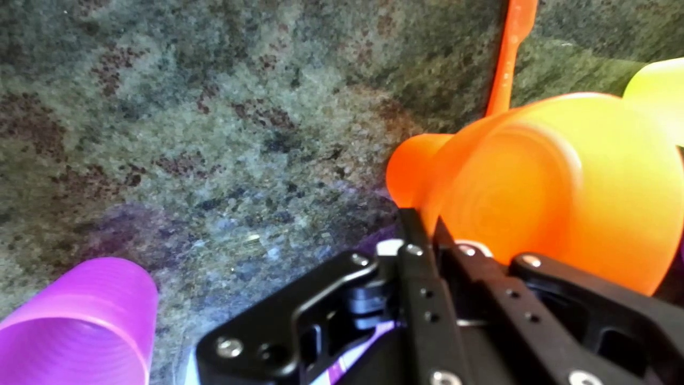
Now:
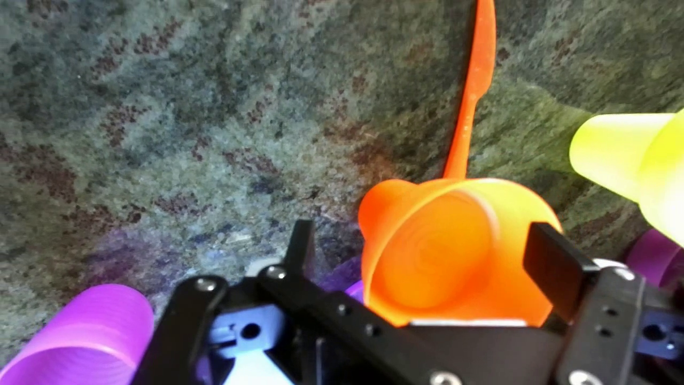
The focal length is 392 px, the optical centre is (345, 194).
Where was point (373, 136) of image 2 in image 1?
[401, 86]
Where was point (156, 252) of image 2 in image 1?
[159, 221]
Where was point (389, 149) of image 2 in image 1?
[419, 101]
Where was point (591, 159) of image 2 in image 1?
[649, 109]
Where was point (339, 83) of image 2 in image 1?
[362, 23]
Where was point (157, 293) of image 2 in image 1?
[161, 269]
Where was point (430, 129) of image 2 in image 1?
[466, 78]
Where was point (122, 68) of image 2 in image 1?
[115, 3]
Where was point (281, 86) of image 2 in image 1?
[297, 26]
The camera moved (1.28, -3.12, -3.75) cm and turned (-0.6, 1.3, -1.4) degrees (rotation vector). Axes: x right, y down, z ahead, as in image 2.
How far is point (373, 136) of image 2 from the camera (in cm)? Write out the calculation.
In image 1: (401, 86)
Lens distortion: small
Corrected for the turn = (401, 86) rotated by (0.6, -1.3, 1.4) degrees = (395, 83)
Parallax in y = 83 − 136 = -53 px
Pixels from centre = 83 − 194 = -111 px
Depth = (focal length × move down − pixels from centre × move ahead) ÷ parallax = (392 × (-3.12) − (-111) × (-3.75)) ÷ (-53) = (-1223.04 − 416.25) ÷ (-53) = -1639.29 ÷ (-53) = 30.9 cm
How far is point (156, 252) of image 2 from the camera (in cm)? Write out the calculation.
In image 1: (159, 221)
Lens distortion: small
Corrected for the turn = (159, 221) rotated by (0.6, -1.3, 1.4) degrees = (148, 212)
Parallax in y = 212 − 252 = -40 px
Pixels from centre = 212 − 194 = 18 px
Depth = (focal length × move down − pixels from centre × move ahead) ÷ parallax = (392 × (-3.12) − 18 × (-3.75)) ÷ (-40) = (-1223.04 − (-67.5)) ÷ (-40) = -1155.54 ÷ (-40) = 28.9 cm
